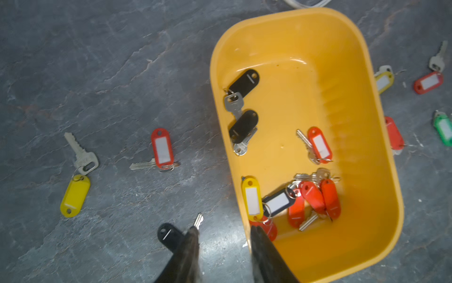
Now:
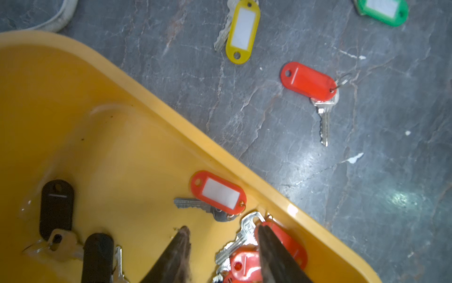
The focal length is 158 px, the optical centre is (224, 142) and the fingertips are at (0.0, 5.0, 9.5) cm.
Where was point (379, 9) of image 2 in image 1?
[443, 129]
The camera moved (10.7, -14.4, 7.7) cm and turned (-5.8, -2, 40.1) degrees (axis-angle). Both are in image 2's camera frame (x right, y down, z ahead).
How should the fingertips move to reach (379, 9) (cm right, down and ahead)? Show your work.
In image 1: (443, 129)
Lens distortion: small, but non-square pixels can throw off triangulation
Estimated depth ≈ 13.8 cm
Right of the camera ≈ 13.6 cm
Down from the camera ≈ -11.0 cm
From the fingertips = (right, down, depth) - fingertips = (13.6, -11.0, 13.8) - (0.0, 5.0, 9.5) = (13.6, -16.0, 4.3) cm
Is that point where the fingertips would close? no
